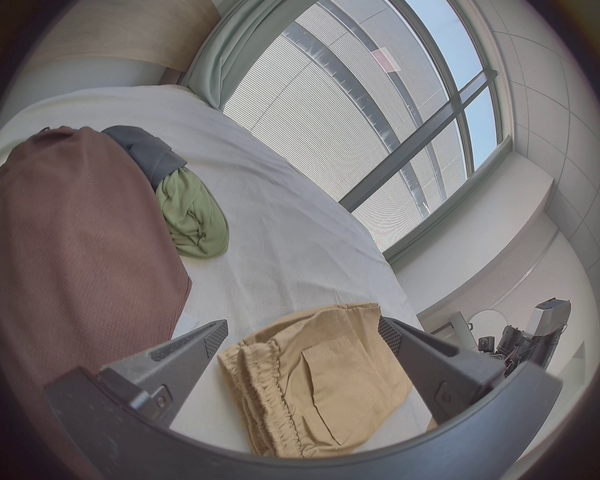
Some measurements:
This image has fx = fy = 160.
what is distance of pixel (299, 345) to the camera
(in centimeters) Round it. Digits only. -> 15
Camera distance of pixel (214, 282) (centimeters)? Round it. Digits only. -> 18
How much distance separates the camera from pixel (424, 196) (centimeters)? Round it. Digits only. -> 155
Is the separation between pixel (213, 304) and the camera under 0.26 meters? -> yes
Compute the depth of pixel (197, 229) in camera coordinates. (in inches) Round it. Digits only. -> 7
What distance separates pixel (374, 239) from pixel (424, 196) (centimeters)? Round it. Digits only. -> 79
